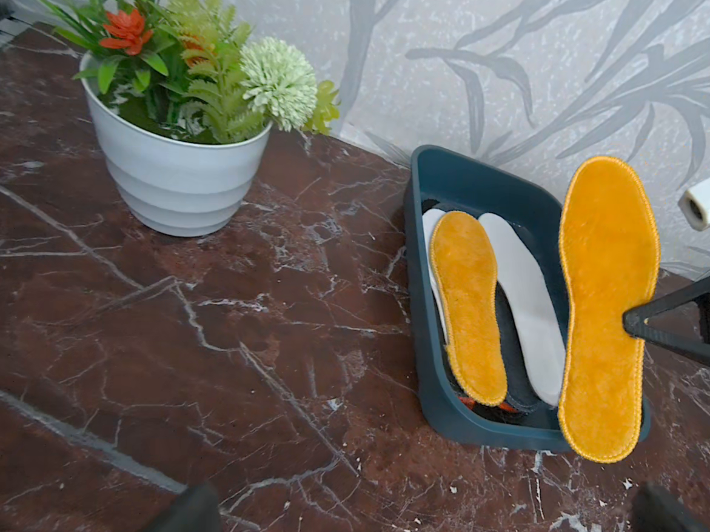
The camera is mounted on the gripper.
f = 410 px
Q1. Depth estimate for the point at (658,477), please. Answer in a sentence.
A1. The camera sees the point at (658,477) at a depth of 40.4 cm.

Q2. Which is at less depth: the point at (73,142) or the point at (372,142)? Answer in a sentence.
A2. Checking the point at (73,142) against the point at (372,142), the one with less depth is the point at (73,142).

Q3. Which of the point at (346,18) and the point at (576,159) is at the front, depth-wise? Answer in a sentence.
A3. In the comparison between the point at (346,18) and the point at (576,159), the closer to the camera is the point at (346,18).

Q4. How far back from the lens is the point at (240,6)? Answer in a sentence.
A4. Looking through the camera, the point at (240,6) is about 51.9 cm away.

Q5. how far away is the point at (485,83) from the camera in this shot
Answer in a sentence.
A5. The distance between the lens and the point at (485,83) is 54.3 cm.

